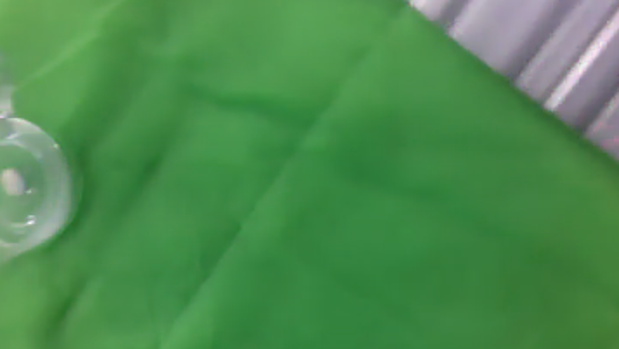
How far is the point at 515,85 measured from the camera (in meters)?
0.374

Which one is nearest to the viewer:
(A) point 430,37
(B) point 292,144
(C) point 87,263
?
(A) point 430,37

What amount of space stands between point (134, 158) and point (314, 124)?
0.324ft

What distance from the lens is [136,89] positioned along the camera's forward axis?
40.2 centimetres

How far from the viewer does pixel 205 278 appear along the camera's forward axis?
419mm

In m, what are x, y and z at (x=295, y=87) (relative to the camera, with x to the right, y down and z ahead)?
(-0.007, -0.043, 0.389)

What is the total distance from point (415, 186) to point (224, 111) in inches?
4.06

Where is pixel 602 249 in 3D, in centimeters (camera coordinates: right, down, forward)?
(13.9, 3.6, 37.9)

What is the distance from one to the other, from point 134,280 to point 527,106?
224 mm

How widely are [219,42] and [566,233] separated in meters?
0.193

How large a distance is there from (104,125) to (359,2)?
0.483 feet

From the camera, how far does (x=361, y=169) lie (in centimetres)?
39.2

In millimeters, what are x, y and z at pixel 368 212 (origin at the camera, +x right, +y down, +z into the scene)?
(30, 19, 397)

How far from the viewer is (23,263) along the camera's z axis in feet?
1.422

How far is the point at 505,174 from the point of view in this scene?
0.380 metres

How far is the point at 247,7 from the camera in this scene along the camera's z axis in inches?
15.14

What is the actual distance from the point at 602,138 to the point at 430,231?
0.299 feet

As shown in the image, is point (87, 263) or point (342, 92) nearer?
point (342, 92)

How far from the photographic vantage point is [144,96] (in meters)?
0.402

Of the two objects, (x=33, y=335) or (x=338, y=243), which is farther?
(x=33, y=335)

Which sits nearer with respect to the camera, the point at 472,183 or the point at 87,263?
the point at 472,183

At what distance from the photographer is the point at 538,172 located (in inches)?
14.83

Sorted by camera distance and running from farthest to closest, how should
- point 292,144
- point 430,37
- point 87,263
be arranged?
point 87,263 → point 292,144 → point 430,37
